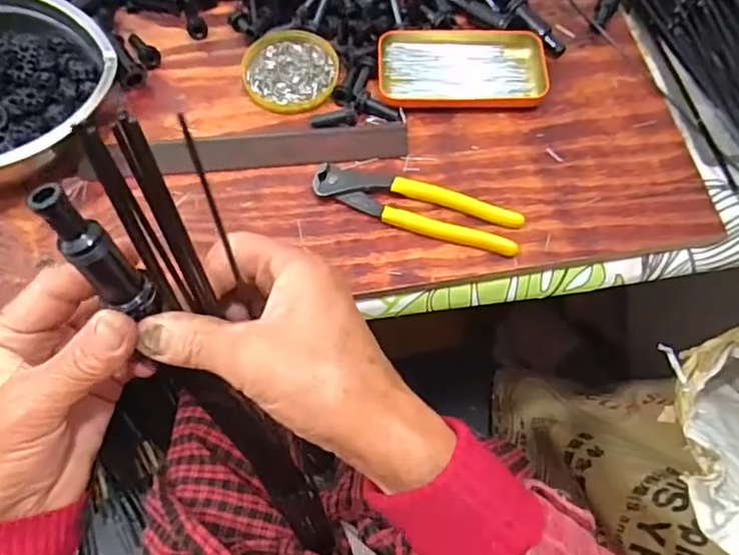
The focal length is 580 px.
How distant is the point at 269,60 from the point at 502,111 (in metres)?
0.214

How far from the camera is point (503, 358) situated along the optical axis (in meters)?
1.197

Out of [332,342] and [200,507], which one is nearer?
[332,342]

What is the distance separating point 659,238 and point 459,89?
0.692 ft

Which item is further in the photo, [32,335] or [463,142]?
[463,142]

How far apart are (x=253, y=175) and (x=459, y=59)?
0.215 metres

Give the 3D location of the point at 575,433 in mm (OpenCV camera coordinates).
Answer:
(296, 224, 836)

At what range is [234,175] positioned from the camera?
482 millimetres

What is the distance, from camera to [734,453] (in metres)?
0.523

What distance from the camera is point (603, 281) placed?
1.564ft

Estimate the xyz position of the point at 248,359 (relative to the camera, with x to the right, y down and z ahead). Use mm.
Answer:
(-49, 33, 237)

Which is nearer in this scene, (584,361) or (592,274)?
(592,274)

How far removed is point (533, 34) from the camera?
52.4 centimetres

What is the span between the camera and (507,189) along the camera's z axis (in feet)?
1.567

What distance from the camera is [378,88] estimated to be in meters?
0.508

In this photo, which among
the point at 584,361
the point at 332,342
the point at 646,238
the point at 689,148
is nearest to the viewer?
the point at 332,342

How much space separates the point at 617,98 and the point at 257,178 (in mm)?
325

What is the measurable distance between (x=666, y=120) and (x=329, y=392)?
432mm

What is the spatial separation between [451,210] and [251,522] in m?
0.345

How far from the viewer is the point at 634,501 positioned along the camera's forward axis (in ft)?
2.193

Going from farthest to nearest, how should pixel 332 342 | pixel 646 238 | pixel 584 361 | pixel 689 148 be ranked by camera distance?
pixel 584 361 → pixel 689 148 → pixel 646 238 → pixel 332 342

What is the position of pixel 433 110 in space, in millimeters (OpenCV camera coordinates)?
(55, -145, 506)

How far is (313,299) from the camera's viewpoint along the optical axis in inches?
10.04
